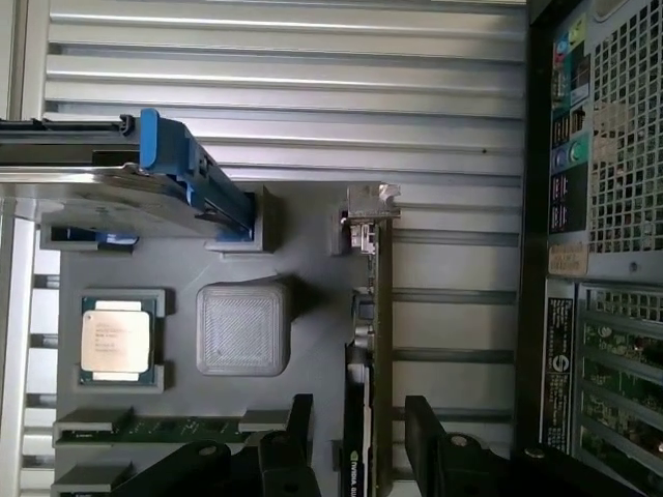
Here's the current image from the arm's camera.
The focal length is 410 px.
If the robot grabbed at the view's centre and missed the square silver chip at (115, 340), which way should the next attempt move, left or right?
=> left
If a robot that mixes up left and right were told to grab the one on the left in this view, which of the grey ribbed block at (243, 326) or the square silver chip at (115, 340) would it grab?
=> the grey ribbed block
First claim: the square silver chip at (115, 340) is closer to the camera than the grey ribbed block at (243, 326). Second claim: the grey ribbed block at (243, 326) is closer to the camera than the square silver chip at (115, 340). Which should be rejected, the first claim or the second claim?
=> the first claim
